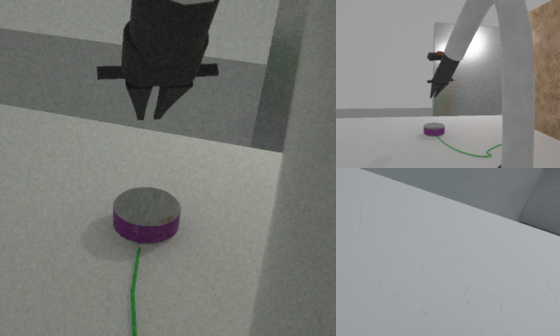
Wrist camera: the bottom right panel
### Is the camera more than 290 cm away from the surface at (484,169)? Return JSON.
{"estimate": false}

